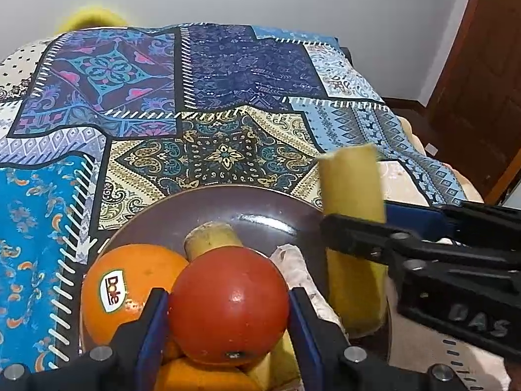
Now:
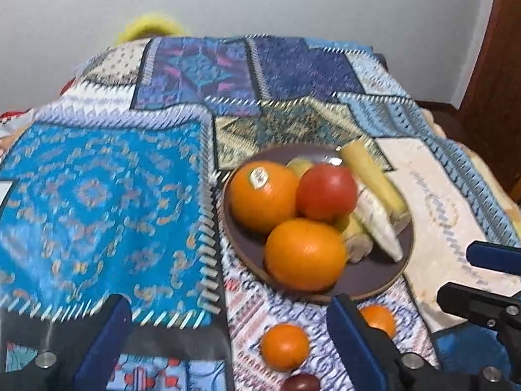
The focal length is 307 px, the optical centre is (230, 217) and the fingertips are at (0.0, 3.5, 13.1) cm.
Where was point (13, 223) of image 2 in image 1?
out of view
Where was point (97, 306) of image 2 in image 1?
out of view
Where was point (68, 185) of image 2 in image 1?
out of view
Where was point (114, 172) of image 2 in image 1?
out of view
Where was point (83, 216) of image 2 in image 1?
out of view
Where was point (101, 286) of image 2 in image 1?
out of view
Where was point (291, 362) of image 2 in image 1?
out of view
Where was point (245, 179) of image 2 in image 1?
[93, 291]
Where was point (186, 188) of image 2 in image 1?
[40, 273]
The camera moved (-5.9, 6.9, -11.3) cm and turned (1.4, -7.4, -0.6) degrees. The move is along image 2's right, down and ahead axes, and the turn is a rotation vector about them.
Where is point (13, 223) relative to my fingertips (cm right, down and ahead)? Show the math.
Same point in image 1: out of view, so can't triangulate
Estimated depth ≈ 23.1 cm
Right of the camera ≈ -20.1 cm
Down from the camera ≈ 0.6 cm
Offset = (right, down, depth) - fingertips = (-20.1, 0.6, 23.1) - (0.0, 3.5, 13.1) = (-20.1, -2.9, 10.0) cm
Would the fingertips close on that exact spot? no
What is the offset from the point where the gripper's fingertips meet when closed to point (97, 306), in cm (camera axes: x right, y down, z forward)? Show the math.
Same point in image 1: out of view, so can't triangulate
Estimated depth ≈ 20.5 cm
Right of the camera ≈ -9.8 cm
Down from the camera ≈ 6.6 cm
Offset = (right, down, depth) - fingertips = (-9.8, 6.6, 20.5) - (0.0, 3.5, 13.1) = (-9.8, 3.1, 7.4) cm
Would the fingertips close on that exact spot? no
